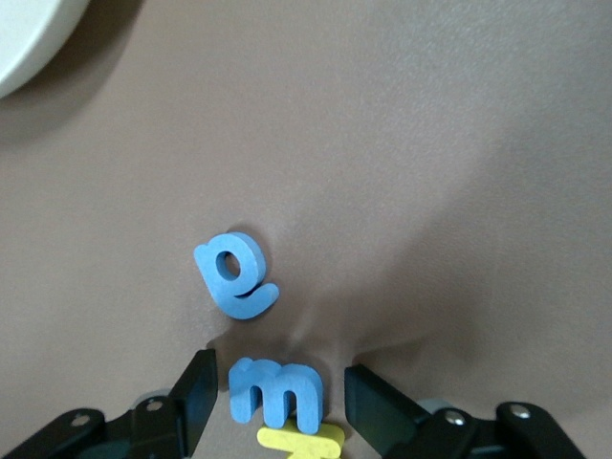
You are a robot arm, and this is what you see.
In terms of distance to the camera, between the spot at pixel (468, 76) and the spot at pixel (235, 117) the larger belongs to the spot at pixel (235, 117).
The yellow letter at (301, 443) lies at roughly 14 cm from the camera.
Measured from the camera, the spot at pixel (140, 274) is 16 cm away.
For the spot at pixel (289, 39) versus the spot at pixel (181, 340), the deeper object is the spot at pixel (181, 340).
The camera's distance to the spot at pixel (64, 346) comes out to 18 cm.
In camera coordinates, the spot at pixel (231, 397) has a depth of 15 cm.
